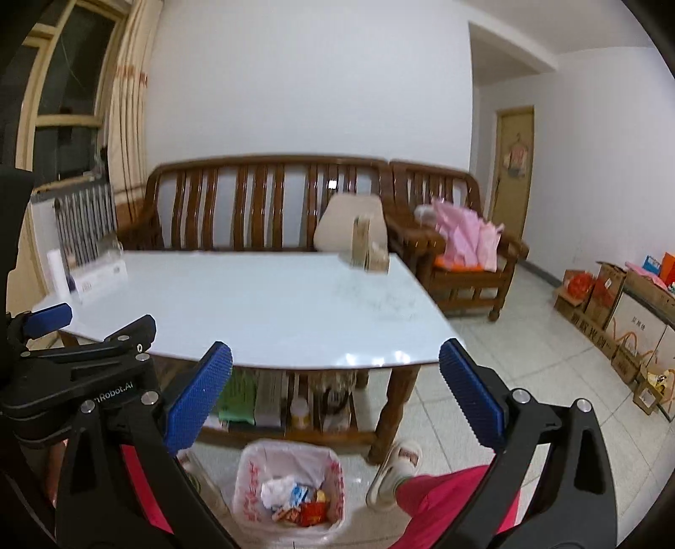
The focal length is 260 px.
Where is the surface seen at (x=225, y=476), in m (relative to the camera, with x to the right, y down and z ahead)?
(-0.330, 0.602, 0.532)

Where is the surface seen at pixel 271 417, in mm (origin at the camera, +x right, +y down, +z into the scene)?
(-162, 359, 551)

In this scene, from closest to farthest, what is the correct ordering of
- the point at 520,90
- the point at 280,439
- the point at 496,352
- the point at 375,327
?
1. the point at 375,327
2. the point at 280,439
3. the point at 496,352
4. the point at 520,90

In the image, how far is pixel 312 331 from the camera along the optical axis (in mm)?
433

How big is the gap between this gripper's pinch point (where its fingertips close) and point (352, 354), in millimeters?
272

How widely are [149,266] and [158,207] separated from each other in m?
1.177

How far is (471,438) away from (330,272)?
0.763 metres

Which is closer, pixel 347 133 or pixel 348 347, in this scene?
pixel 348 347

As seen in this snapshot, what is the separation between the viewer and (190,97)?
49.81 inches

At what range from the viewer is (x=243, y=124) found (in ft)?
4.628

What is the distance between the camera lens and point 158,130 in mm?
1303

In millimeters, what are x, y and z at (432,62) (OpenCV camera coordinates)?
(684, -1510, 1334)

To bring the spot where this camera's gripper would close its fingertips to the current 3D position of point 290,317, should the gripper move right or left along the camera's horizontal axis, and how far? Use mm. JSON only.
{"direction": "left", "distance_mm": 88}

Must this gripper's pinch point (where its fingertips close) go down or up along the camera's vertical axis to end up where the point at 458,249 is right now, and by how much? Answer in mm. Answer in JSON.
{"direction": "up", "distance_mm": 143}

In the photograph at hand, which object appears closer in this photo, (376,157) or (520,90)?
(376,157)

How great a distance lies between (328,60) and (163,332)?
177.9 cm

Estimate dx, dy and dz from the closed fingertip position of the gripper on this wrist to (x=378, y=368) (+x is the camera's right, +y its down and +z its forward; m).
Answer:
(0.061, 0.111, 0.245)

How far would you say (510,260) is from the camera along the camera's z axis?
48.88 inches

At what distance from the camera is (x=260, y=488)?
1.483ft

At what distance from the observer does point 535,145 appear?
2.016m

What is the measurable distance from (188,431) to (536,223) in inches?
123.05

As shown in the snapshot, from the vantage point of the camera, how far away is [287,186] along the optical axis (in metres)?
1.577

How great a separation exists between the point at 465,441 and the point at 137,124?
243.0 cm

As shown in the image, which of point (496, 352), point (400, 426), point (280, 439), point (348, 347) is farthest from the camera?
point (496, 352)

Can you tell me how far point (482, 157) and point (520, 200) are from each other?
3.241 feet

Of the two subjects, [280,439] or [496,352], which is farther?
[496,352]

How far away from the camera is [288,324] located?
0.447 m
